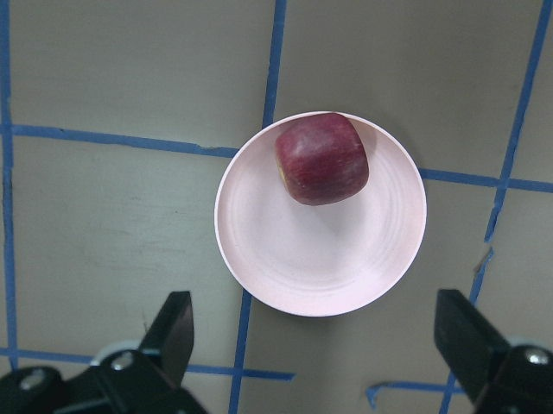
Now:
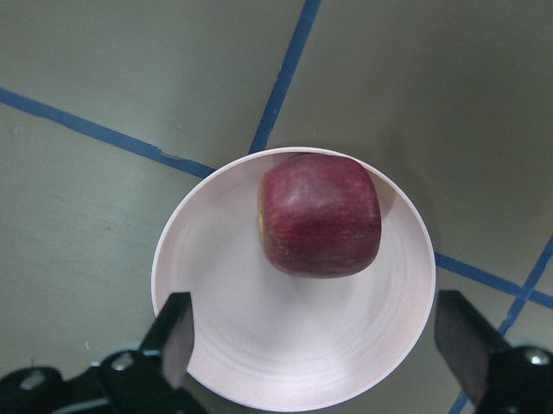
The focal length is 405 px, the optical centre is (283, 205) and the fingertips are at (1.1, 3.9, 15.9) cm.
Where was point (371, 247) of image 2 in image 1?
[361, 167]
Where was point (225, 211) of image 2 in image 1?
[255, 177]
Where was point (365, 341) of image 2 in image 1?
[386, 250]
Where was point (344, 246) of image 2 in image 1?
[341, 170]
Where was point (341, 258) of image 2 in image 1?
[342, 180]
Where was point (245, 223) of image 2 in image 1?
[272, 182]
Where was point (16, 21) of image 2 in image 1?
[80, 83]
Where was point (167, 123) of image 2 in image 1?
[199, 125]
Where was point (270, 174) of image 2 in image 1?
[280, 138]
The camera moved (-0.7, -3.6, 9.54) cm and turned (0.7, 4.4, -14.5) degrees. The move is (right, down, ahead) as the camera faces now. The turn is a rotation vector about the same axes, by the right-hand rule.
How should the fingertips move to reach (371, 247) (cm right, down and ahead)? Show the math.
In image 1: (361, 167)
Lens distortion: small
With the camera's turn undone = (361, 167) rotated by (-0.7, -4.4, 14.5) degrees = (336, 189)
Parallax in y = 189 - 247 = -58 px
Pixels from centre = 189 - 205 = -16 px
Depth = (focal length * move down - pixels from centre * move ahead) / parallax = (405 * (-3.6) - (-16) * 9.54) / (-58) = (-1458 - (-152.64)) / (-58) = -1305.36 / (-58) = 22.5 cm
Right of the camera = (x - centre x) * depth / focal length = (371 - 283) * 22.5 / 405 = 4.9 cm
Down from the camera = (y - centre y) * depth / focal length = (247 - 205) * 22.5 / 405 = 2.3 cm
From the fingertips = (right, down, depth) - fingertips = (4.9, 2.3, 22.5) - (1.1, 3.9, 15.9) = (3.8, -1.6, 6.6) cm
Would closing now pinch that exact spot? no
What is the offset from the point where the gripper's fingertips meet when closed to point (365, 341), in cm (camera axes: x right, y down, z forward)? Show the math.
In image 1: (386, 250)
Lens distortion: small
With the camera's turn undone = (386, 250) rotated by (-0.7, -4.4, 14.5) degrees = (339, 274)
Parallax in y = 274 - 341 = -67 px
Pixels from centre = 274 - 205 = 69 px
Depth = (focal length * move down - pixels from centre * move ahead) / parallax = (405 * (-3.6) - 69 * 9.54) / (-67) = (-1458 - 658.26) / (-67) = -2116.26 / (-67) = 31.6 cm
Right of the camera = (x - centre x) * depth / focal length = (365 - 283) * 31.6 / 405 = 6.4 cm
Down from the camera = (y - centre y) * depth / focal length = (341 - 205) * 31.6 / 405 = 10.6 cm
From the fingertips = (right, down, depth) - fingertips = (6.4, 10.6, 31.6) - (1.1, 3.9, 15.9) = (5.3, 6.7, 15.7) cm
Would closing now pinch that exact spot? no
